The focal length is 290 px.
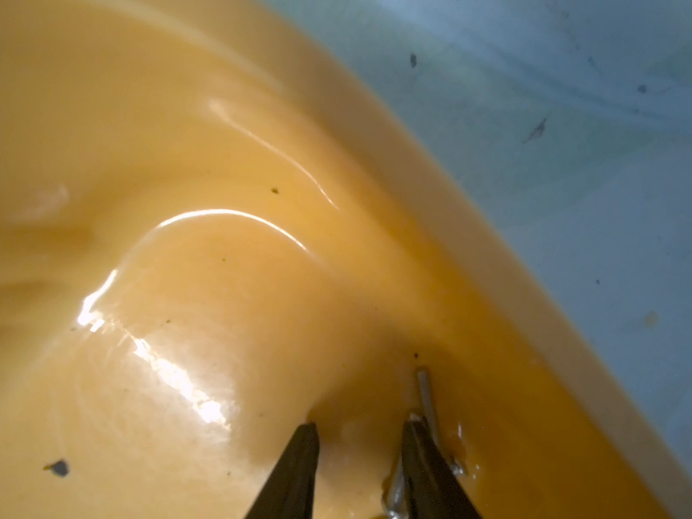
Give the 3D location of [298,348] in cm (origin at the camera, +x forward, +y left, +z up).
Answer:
(9.5, 1.5, -2.8)

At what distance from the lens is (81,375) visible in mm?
88

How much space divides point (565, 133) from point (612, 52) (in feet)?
0.097

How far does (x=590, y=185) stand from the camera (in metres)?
0.104

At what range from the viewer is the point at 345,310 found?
0.316ft

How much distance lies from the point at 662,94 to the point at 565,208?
5.1 cm

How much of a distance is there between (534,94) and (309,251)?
89 millimetres

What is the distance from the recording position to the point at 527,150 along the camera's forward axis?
9.9 cm

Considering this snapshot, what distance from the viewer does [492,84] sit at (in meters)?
0.095

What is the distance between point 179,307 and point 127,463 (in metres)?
0.051

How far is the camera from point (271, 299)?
0.305 feet

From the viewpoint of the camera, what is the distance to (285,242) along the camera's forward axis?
0.091 meters

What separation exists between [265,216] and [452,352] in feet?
0.246

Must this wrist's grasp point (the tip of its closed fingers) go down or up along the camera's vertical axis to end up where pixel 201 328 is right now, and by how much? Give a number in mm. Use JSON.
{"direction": "up", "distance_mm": 34}

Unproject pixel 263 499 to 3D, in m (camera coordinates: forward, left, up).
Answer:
(0.062, 0.018, -0.049)

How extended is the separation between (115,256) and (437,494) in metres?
0.100

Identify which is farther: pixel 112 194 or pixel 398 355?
pixel 398 355

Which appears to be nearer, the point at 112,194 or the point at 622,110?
the point at 112,194

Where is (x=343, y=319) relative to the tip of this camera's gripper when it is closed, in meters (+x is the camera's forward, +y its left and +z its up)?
(0.003, 0.003, 0.035)

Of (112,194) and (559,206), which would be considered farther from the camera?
(559,206)

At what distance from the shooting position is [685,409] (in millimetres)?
120

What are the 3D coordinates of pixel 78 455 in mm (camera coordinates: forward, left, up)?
(91, 84, -57)

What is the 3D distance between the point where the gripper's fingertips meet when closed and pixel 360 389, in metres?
0.013

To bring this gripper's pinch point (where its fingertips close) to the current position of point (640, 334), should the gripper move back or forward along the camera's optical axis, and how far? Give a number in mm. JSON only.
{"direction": "forward", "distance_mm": 20}

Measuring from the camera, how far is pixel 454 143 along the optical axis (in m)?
0.096
